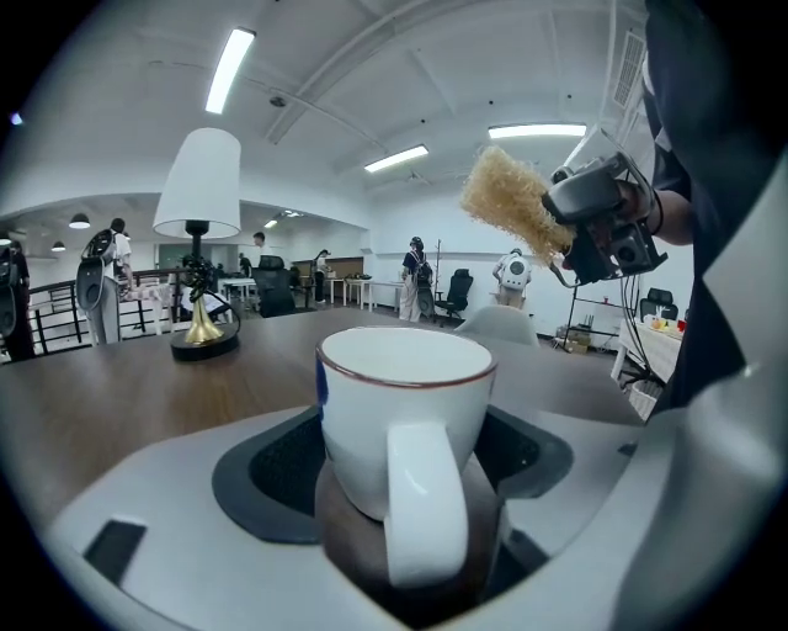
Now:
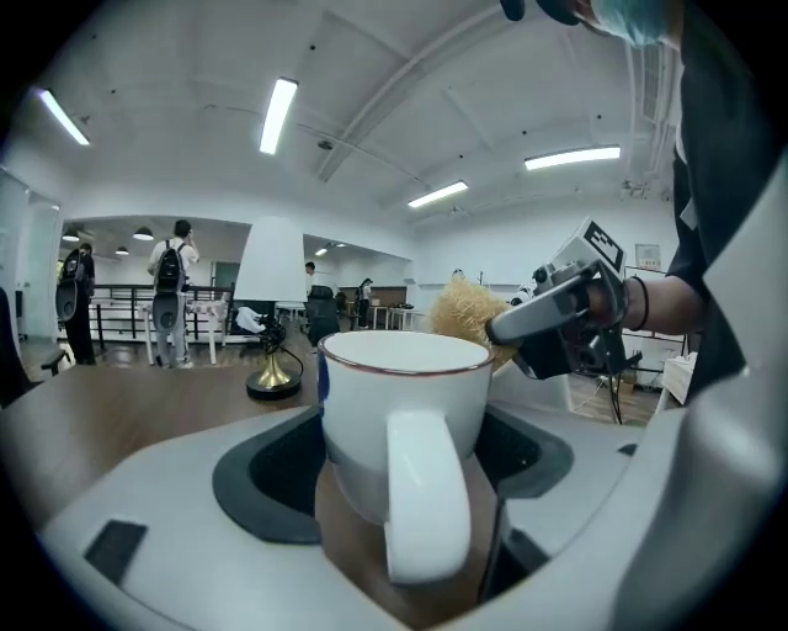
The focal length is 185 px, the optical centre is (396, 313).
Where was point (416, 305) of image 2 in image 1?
[374, 275]
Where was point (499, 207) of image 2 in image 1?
[459, 176]
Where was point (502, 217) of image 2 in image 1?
[462, 186]
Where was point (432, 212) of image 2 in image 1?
[390, 178]
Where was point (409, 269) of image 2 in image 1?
[366, 238]
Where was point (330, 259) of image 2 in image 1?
[281, 231]
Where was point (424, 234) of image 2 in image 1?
[381, 202]
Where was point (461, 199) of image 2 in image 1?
[420, 164]
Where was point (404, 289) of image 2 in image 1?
[361, 259]
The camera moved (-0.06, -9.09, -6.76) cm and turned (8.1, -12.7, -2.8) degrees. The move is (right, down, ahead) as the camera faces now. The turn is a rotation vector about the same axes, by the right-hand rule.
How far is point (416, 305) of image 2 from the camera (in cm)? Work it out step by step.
Same point in image 1: (374, 275)
Lens distortion: small
Corrected for the turn = (374, 275) rotated by (-8.1, 12.7, 2.8) degrees = (416, 302)
Parallax in y = 302 - 305 = -3 px, too small to triangulate
Estimated depth ≈ 526.5 cm
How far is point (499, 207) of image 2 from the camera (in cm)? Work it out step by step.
Same point in image 1: (459, 176)
Lens distortion: too large to triangulate
Estimated depth ≈ 342.8 cm
